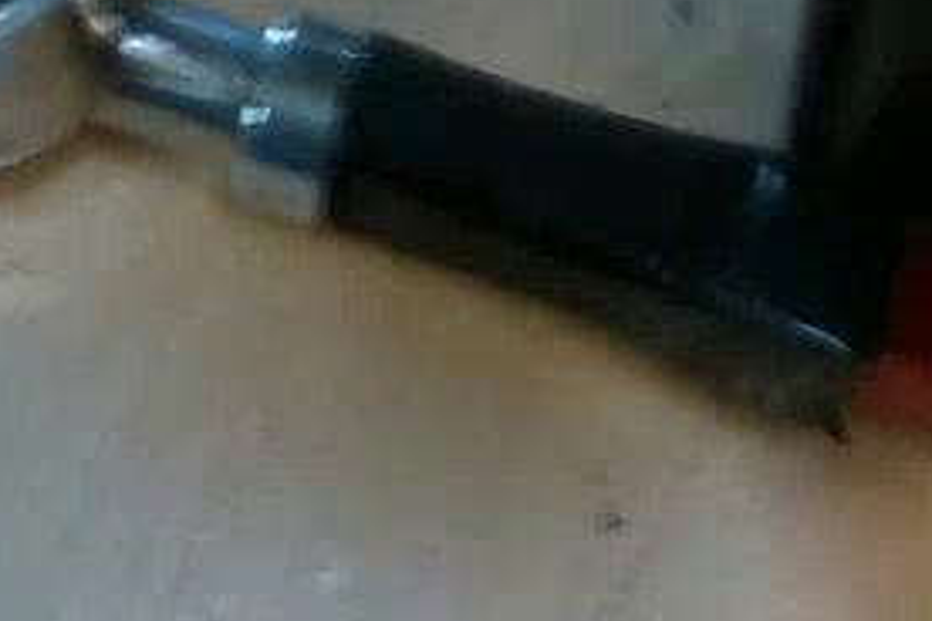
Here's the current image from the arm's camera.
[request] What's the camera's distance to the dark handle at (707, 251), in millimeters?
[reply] 250 millimeters
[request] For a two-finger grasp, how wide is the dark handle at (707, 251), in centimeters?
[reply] 2.4 centimeters
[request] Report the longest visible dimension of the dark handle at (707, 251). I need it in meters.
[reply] 0.071 meters
